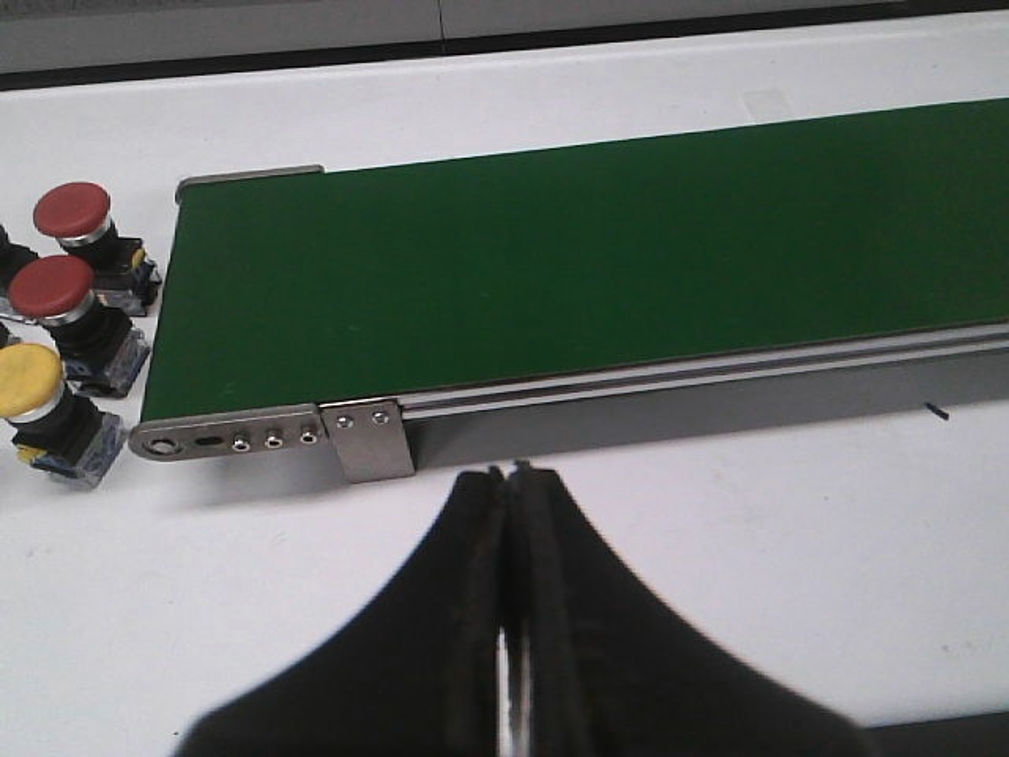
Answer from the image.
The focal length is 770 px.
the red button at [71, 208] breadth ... 3.7 centimeters.
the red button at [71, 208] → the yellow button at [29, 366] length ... 10.1 centimeters.
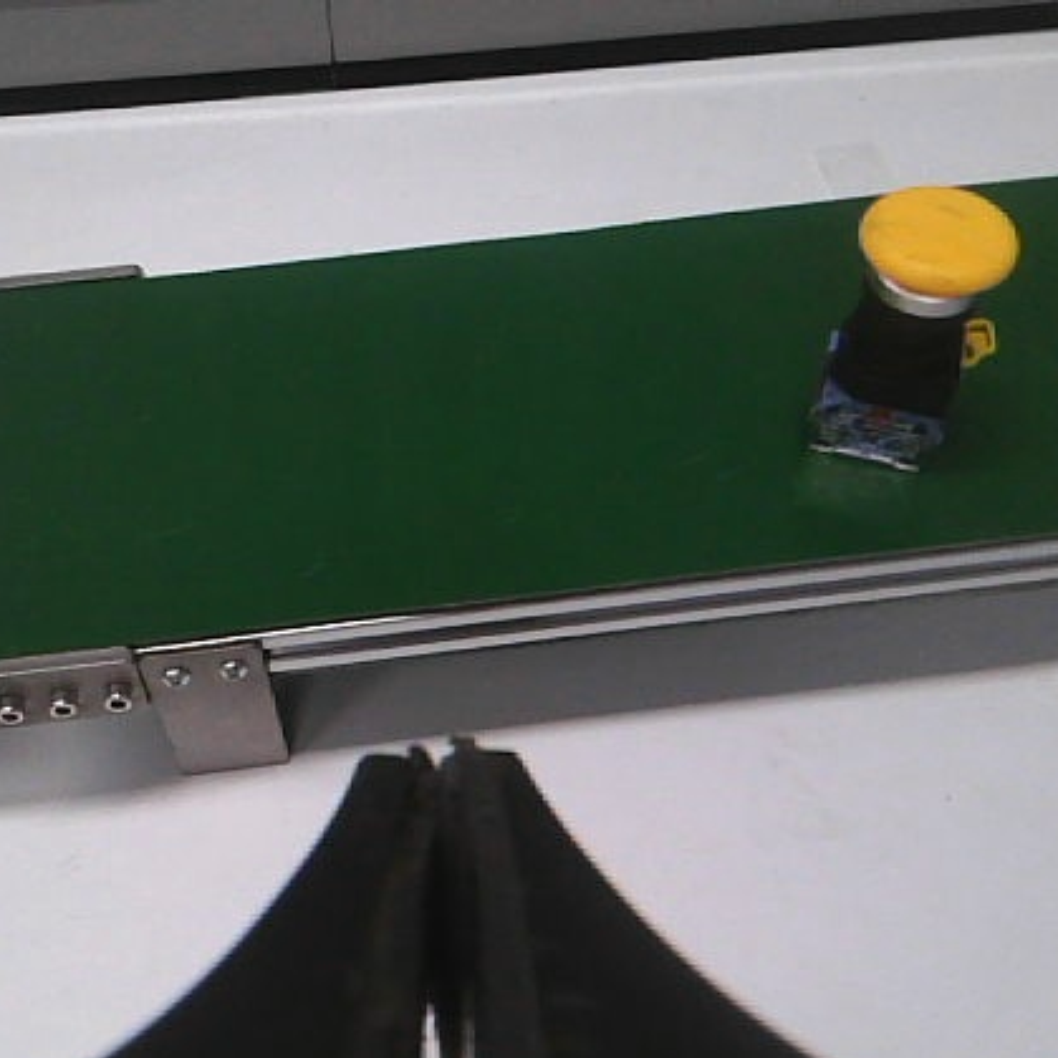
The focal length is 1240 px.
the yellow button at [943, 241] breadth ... 3.9 centimeters.
